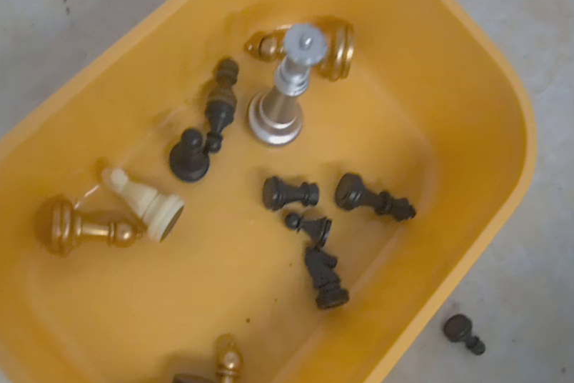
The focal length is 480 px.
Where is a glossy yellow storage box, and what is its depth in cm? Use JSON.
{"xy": [88, 324], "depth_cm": 23.1}
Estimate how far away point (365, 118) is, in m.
0.279
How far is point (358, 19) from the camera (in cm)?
26.1
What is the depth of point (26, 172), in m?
0.195
